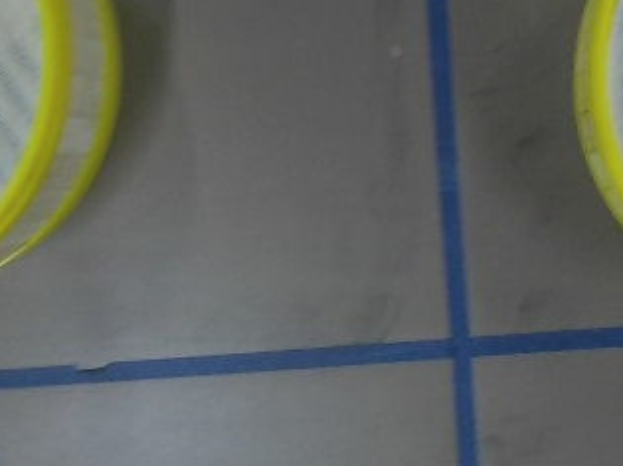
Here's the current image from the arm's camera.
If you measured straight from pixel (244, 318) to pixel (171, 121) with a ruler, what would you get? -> roughly 0.101 m
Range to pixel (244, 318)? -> roughly 0.452 m
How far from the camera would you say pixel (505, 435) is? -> roughly 0.432 m
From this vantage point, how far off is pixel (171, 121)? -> roughly 0.451 m
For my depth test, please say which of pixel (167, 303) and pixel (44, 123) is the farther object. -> pixel (167, 303)
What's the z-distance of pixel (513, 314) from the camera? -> roughly 0.426 m
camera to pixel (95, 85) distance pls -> roughly 0.423 m
